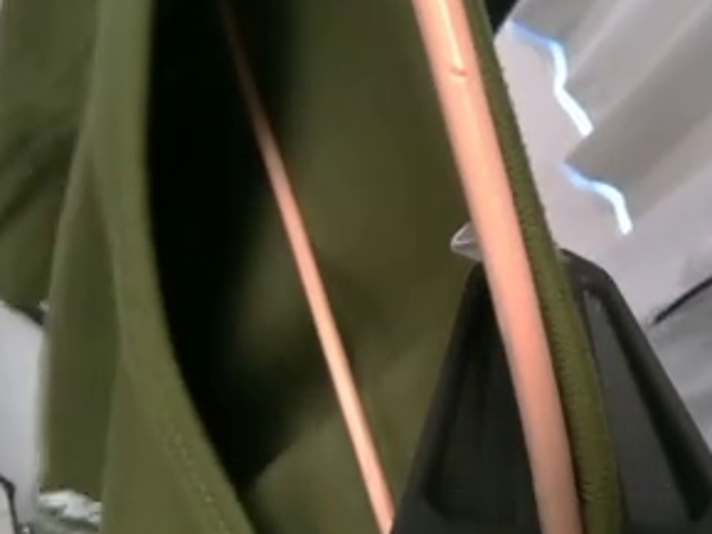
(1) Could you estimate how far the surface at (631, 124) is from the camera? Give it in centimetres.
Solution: 149
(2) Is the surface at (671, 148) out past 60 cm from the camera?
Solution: yes
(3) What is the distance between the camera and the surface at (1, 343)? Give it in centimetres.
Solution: 114
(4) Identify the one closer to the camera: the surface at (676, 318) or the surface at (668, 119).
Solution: surface at (676, 318)
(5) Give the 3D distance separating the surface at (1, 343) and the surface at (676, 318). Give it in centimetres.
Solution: 93
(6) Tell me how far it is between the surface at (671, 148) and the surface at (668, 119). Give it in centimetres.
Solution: 7
